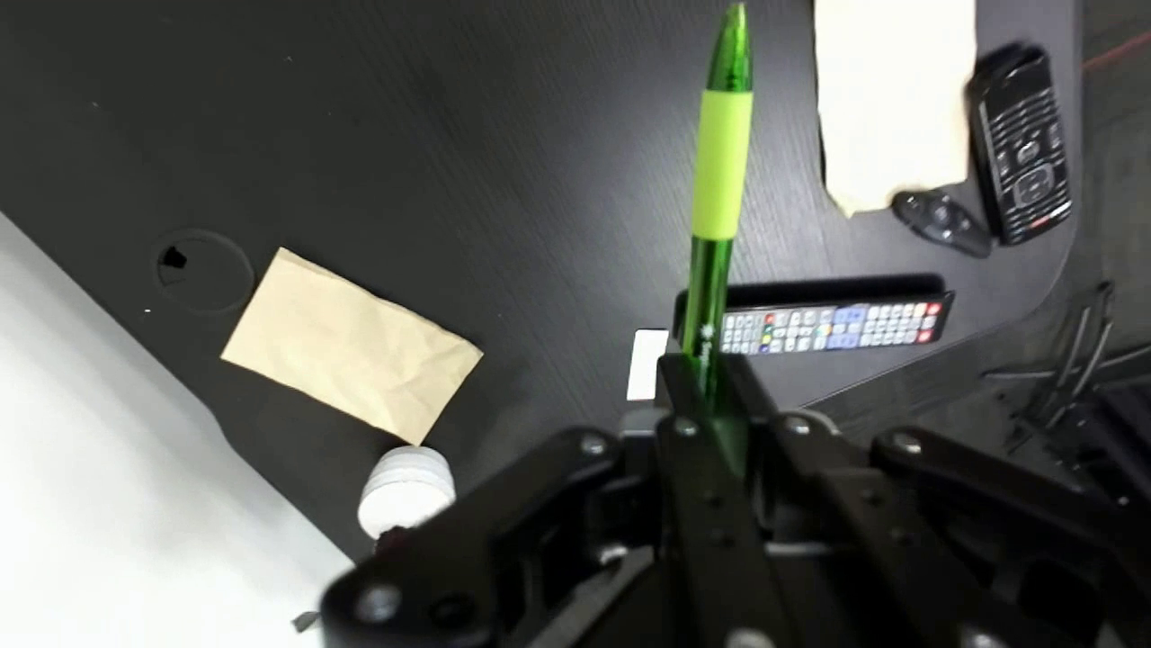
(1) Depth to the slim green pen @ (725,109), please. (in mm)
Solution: ~133 millimetres
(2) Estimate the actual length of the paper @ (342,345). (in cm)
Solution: ~16.3 centimetres
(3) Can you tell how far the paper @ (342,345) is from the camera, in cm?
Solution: ~49.8 centimetres
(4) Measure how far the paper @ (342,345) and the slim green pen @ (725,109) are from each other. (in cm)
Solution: ~42.4 centimetres
